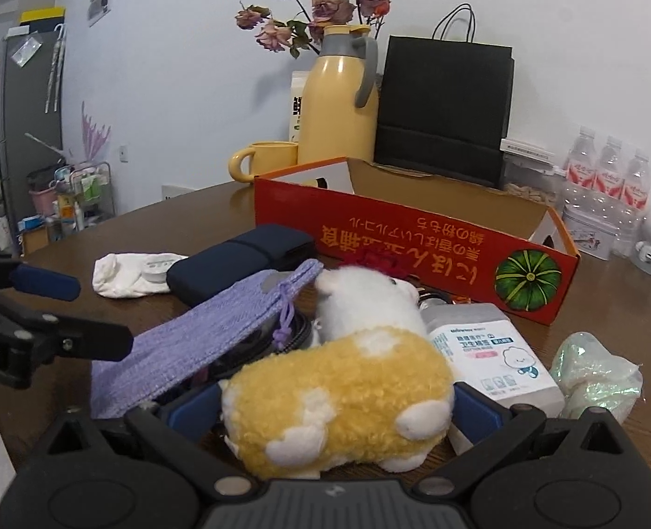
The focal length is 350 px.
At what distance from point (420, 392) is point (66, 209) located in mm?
2102

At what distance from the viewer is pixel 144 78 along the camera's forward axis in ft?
3.87

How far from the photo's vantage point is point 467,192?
0.47m

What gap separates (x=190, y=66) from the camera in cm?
102.6

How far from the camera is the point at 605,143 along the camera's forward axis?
1.603ft

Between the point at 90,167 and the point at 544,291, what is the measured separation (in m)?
1.91

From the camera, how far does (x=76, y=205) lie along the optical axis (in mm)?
1439

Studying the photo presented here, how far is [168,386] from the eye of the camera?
0.434 feet

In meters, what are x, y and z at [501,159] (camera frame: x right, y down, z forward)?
(0.308, -0.194, 0.539)

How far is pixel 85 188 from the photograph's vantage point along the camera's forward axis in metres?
1.39

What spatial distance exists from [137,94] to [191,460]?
164.5 cm

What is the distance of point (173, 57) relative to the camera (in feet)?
3.46

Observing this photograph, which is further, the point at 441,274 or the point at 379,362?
the point at 441,274

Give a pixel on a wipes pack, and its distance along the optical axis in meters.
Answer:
(489, 353), 0.157 meters

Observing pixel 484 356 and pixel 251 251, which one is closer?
pixel 484 356

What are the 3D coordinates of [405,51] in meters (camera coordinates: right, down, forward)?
(0.151, -0.424, 0.576)

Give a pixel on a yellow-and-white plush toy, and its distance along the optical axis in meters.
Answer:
(340, 400), 0.106 meters

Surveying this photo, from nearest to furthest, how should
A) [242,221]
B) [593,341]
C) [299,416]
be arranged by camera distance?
[299,416], [593,341], [242,221]

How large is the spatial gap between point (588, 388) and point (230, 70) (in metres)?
1.15
